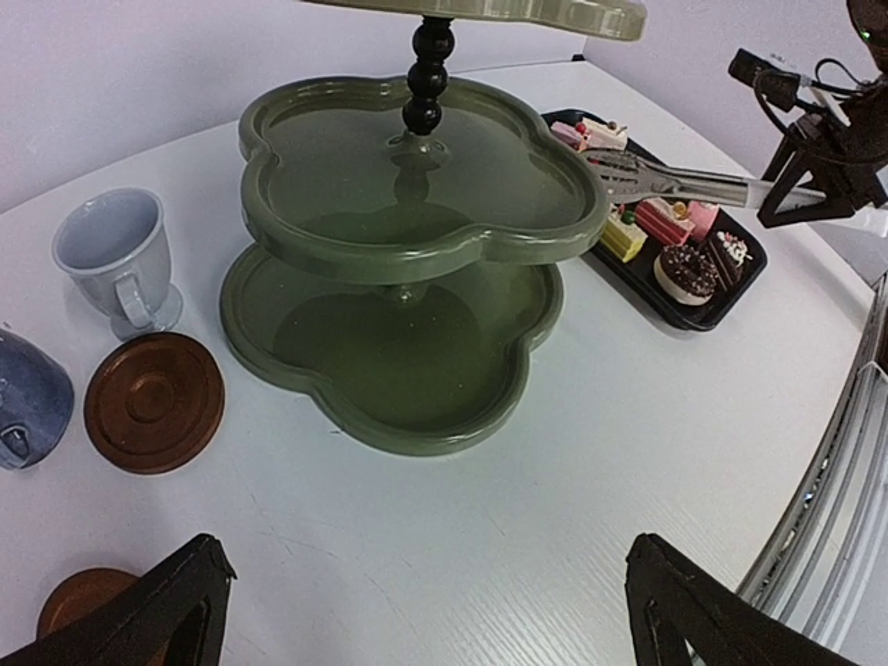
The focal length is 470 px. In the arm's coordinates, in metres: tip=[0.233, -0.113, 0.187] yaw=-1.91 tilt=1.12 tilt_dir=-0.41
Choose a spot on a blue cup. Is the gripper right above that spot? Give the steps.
Blue cup: pixel (35, 385)
Spot straight below the gripper: (387, 614)
Offset right in the image: about -0.252 m
Offset up in the image: about 0.102 m
Image right, in the arm's axes = (cos(yaw), sin(yaw)) = (cos(-1.91), sin(-1.91)) = (-0.333, -0.943)
Image up, in the arm's axes = (-sin(yaw), cos(yaw)) = (0.943, -0.333)
Move = offset right * image right + offset up * image up = -0.252 * (-0.333, -0.943) + 0.102 * (0.943, -0.333) = (0.180, 0.204) m
Target = tip + move = (0.233, -0.113) + (0.180, 0.204) = (0.413, 0.091) m
Distance to move = sqrt(0.180^2 + 0.204^2) = 0.272 m
Lined up (within 0.02 m)? 0.272 >= 0.02, so no
